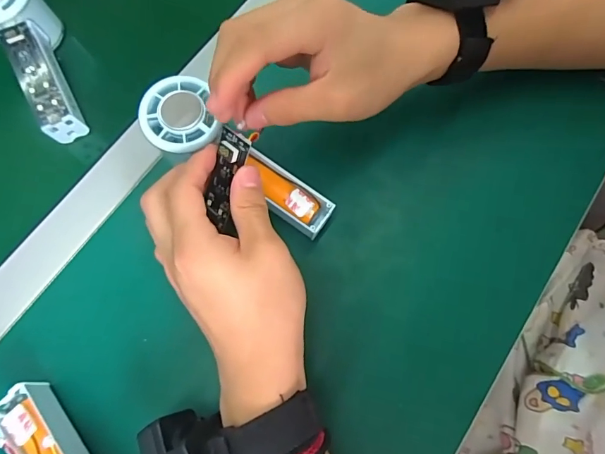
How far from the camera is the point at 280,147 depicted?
321 millimetres

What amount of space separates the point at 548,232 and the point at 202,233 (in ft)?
0.88

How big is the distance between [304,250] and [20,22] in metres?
0.29

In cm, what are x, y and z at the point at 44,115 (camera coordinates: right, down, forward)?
(-20.0, -8.6, 32.2)

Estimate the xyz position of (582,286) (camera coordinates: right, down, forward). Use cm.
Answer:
(28.0, 5.9, 42.3)

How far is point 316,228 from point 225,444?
0.14m

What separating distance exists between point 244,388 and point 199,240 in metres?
0.09

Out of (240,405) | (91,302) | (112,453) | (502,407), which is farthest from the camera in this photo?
(502,407)

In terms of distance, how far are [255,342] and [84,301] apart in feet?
0.54

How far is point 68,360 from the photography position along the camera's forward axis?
1.000 ft

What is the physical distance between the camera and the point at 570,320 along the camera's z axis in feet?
1.37

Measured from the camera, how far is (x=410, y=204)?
0.34 meters

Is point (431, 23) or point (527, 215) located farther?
point (527, 215)

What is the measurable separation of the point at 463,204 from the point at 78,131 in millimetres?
324

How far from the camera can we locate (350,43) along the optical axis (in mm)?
228

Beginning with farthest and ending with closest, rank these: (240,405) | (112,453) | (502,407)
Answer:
(502,407) → (112,453) → (240,405)

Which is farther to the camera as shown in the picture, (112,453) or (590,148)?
(590,148)

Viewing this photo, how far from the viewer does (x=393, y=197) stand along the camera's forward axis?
0.34 metres

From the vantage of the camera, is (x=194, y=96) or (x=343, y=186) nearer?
(x=194, y=96)

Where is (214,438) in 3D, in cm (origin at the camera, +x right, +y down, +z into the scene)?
(-4.8, 11.4, 23.5)

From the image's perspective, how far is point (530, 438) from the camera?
0.36 metres

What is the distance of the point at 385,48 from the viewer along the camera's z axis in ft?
0.79

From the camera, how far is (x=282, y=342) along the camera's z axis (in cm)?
23.4
